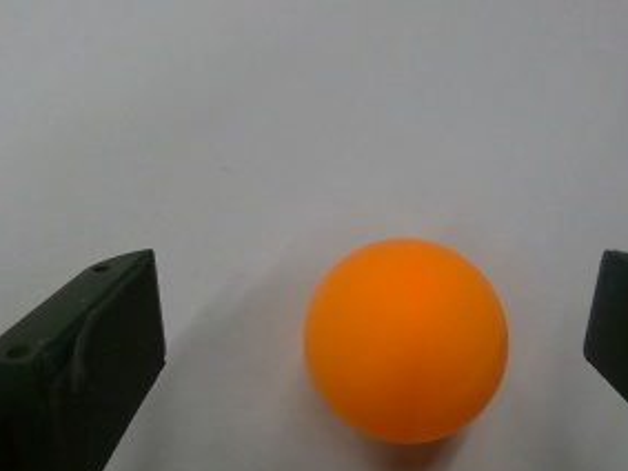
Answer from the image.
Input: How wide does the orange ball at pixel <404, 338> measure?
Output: 37 millimetres
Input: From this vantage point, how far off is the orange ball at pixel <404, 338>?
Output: 83 millimetres
